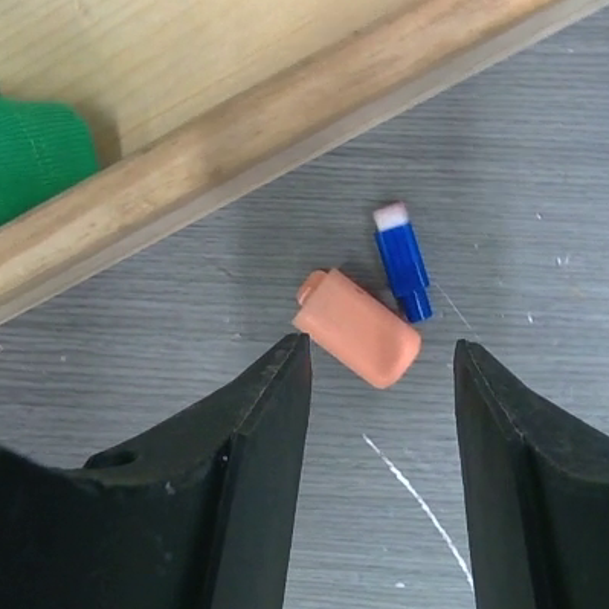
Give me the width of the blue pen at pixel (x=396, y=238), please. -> About 0.013 meters, judging by the image.
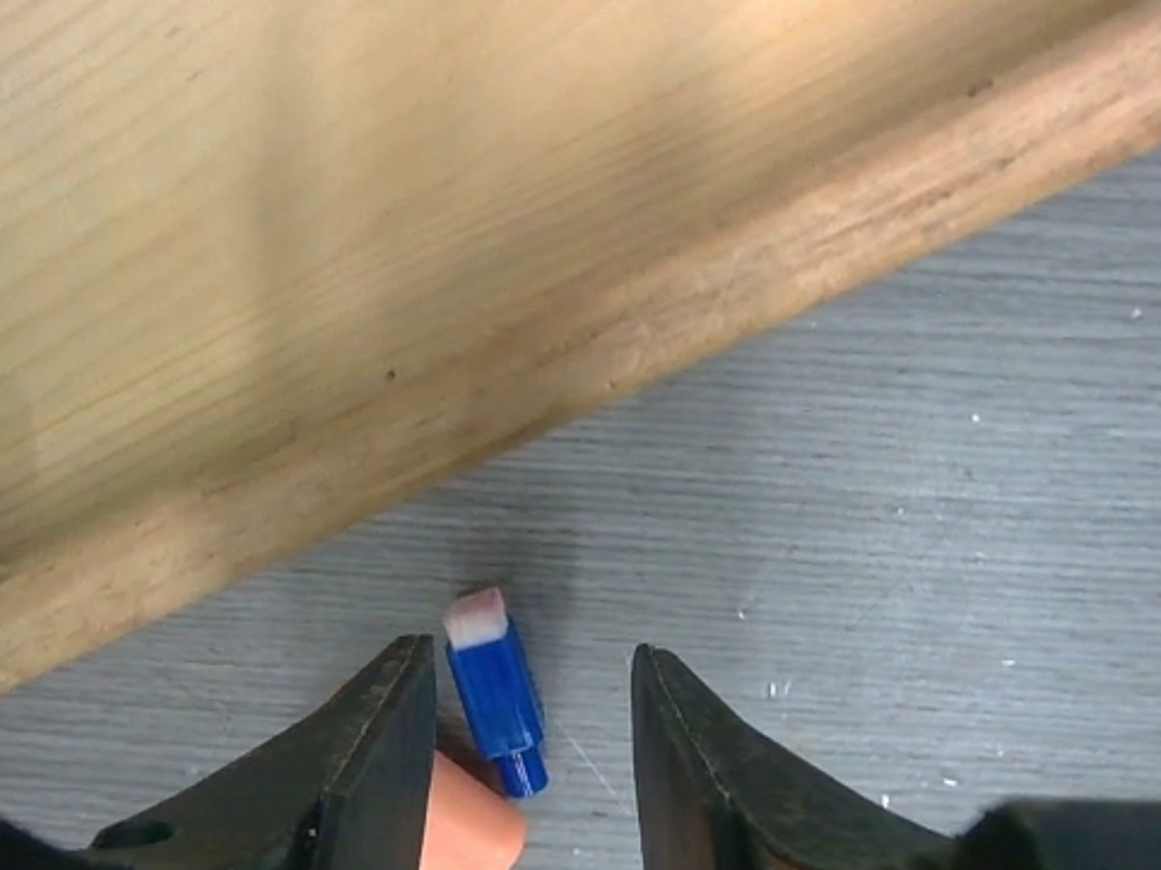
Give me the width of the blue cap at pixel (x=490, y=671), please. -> About 0.014 meters, judging by the image.
